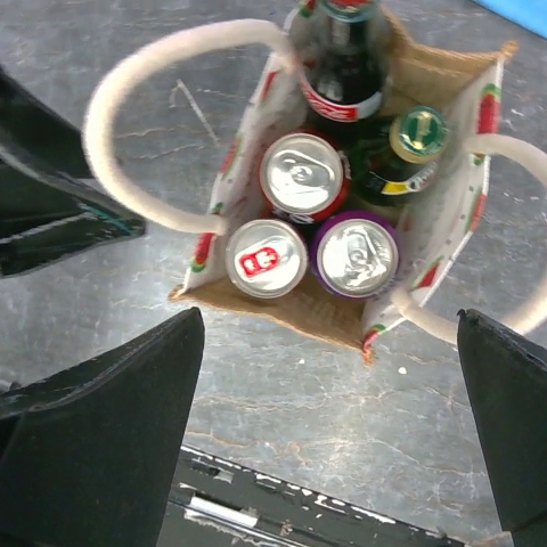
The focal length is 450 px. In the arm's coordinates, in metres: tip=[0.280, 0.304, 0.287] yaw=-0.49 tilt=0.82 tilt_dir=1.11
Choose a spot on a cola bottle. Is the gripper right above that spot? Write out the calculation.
Cola bottle: pixel (341, 68)
Where the gripper would land: (337, 283)
Gap right in the image ~ 0.003 m
Gap up in the image ~ 0.122 m
Image right, in the arm's axes = (cos(yaw), sin(yaw)) = (cos(-0.49), sin(-0.49)) = (0.882, -0.471)
Image up, in the arm's axes = (-sin(yaw), cos(yaw)) = (0.471, 0.882)
Move = gap right * image right + gap up * image up = 0.003 * (0.882, -0.471) + 0.122 * (0.471, 0.882) = (0.060, 0.106) m
Target = tip + move = (0.280, 0.304) + (0.060, 0.106) = (0.340, 0.410) m
Distance to move = sqrt(0.060**2 + 0.106**2) = 0.122 m
Lined up (within 0.02 m)? 0.122 >= 0.02, so no
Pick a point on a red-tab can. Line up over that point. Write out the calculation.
Red-tab can: pixel (267, 258)
Where the gripper would land: (337, 283)
Gap right in the image ~ -0.045 m
Gap up in the image ~ 0.018 m
Image right, in the arm's axes = (cos(yaw), sin(yaw)) = (cos(-0.49), sin(-0.49)) = (0.882, -0.471)
Image up, in the arm's axes = (-sin(yaw), cos(yaw)) = (0.471, 0.882)
Move = gap right * image right + gap up * image up = -0.045 * (0.882, -0.471) + 0.018 * (0.471, 0.882) = (-0.031, 0.037) m
Target = tip + move = (0.280, 0.304) + (-0.031, 0.037) = (0.249, 0.341) m
Distance to move = sqrt((-0.031)**2 + 0.037**2) = 0.048 m
Lined up before moving (within 0.02 m)? 0.048 >= 0.02, so no
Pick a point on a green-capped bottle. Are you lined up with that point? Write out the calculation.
Green-capped bottle: pixel (415, 135)
Where the gripper would land: (337, 283)
Gap right in the image ~ 0.041 m
Gap up in the image ~ 0.083 m
Image right, in the arm's axes = (cos(yaw), sin(yaw)) = (cos(-0.49), sin(-0.49)) = (0.882, -0.471)
Image up, in the arm's axes = (-sin(yaw), cos(yaw)) = (0.471, 0.882)
Move = gap right * image right + gap up * image up = 0.041 * (0.882, -0.471) + 0.083 * (0.471, 0.882) = (0.075, 0.054) m
Target = tip + move = (0.280, 0.304) + (0.075, 0.054) = (0.355, 0.358) m
Distance to move = sqrt(0.075**2 + 0.054**2) = 0.092 m
Lined up (within 0.02 m)? 0.092 >= 0.02, so no
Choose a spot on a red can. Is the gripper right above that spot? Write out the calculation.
Red can: pixel (304, 172)
Where the gripper would land: (337, 283)
Gap right in the image ~ -0.022 m
Gap up in the image ~ 0.075 m
Image right, in the arm's axes = (cos(yaw), sin(yaw)) = (cos(-0.49), sin(-0.49)) = (0.882, -0.471)
Image up, in the arm's axes = (-sin(yaw), cos(yaw)) = (0.471, 0.882)
Move = gap right * image right + gap up * image up = -0.022 * (0.882, -0.471) + 0.075 * (0.471, 0.882) = (0.016, 0.077) m
Target = tip + move = (0.280, 0.304) + (0.016, 0.077) = (0.296, 0.381) m
Distance to move = sqrt(0.016**2 + 0.077**2) = 0.079 m
Lined up (within 0.02 m)? 0.079 >= 0.02, so no
